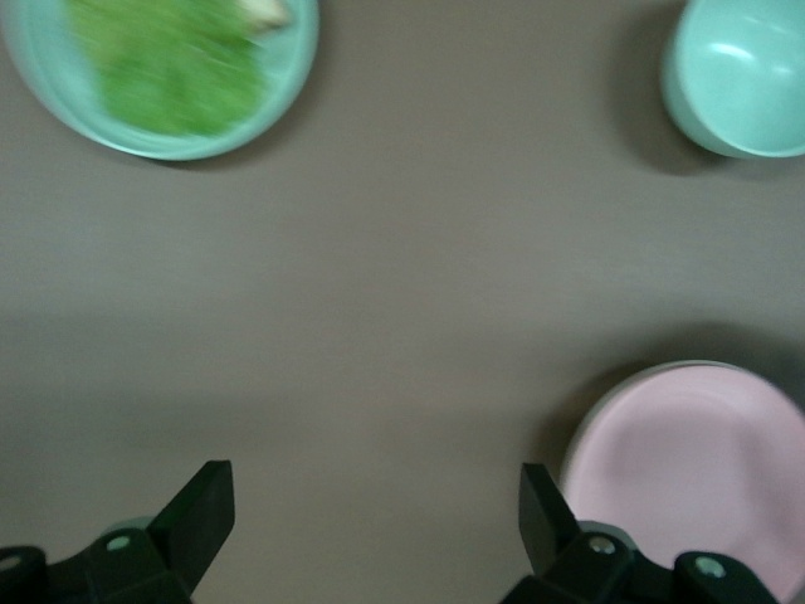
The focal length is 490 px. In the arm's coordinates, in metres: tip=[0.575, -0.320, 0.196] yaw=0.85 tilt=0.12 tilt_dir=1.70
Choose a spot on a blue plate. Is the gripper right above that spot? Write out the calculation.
Blue plate: at (45, 53)
Going straight down, the gripper lands at: (372, 391)
Gap right in the image ≈ -0.217 m
Gap up in the image ≈ 0.241 m
Image right, in the arm's axes = (cos(yaw), sin(yaw)) = (cos(0.85), sin(0.85)) = (0.660, 0.751)
Image up, in the arm's axes = (-sin(yaw), cos(yaw)) = (-0.751, 0.660)
Move = gap right × image right + gap up × image up = -0.217 × (0.660, 0.751) + 0.241 × (-0.751, 0.660) = (-0.324, -0.004) m
New position = tip + move = (0.575, -0.320) + (-0.324, -0.004) = (0.251, -0.324) m
Distance to move = √((-0.324)² + (-0.004)²) = 0.324 m
Lined up (within 0.02 m)? 0.324 ≥ 0.02, so no
